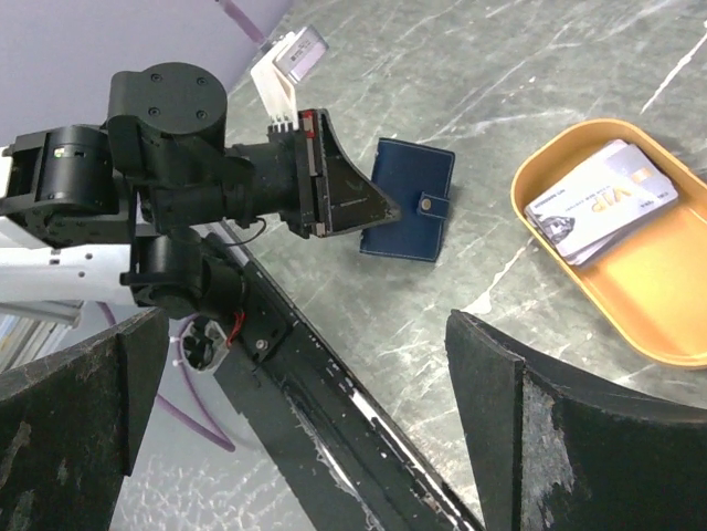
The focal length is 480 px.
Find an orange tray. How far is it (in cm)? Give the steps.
Pixel: (685, 287)
Edges: (601, 311), (702, 183)
Apparent size = √((702 - 601)² + (311 - 183)²) = 163 px
Real size ≈ 10.7 cm
Depth = focal length × real size / apparent size = 480 × 10.7 / 163 = 31.5 cm
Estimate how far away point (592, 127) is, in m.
0.37
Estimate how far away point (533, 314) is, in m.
0.39
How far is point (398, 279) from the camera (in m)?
0.47
